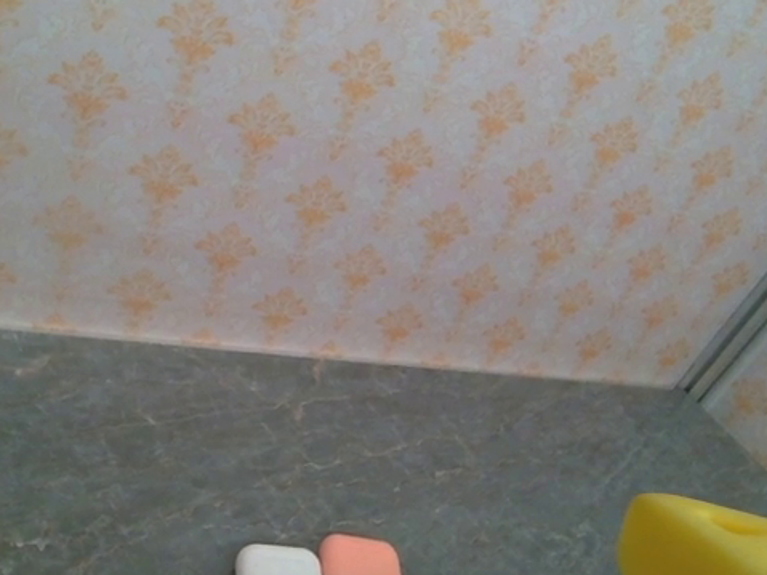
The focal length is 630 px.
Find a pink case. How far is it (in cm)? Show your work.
Pixel: (359, 564)
Endpoints: (322, 563), (400, 573)
Apparent size = sqrt((400 - 322)^2 + (573 - 563)^2) = 79 px
Real size: about 5.8 cm
Depth = focal length * real size / apparent size = 630 * 5.8 / 79 = 46.3 cm
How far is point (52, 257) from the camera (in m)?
0.56
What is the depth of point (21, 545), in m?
0.40
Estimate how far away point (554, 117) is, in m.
0.60
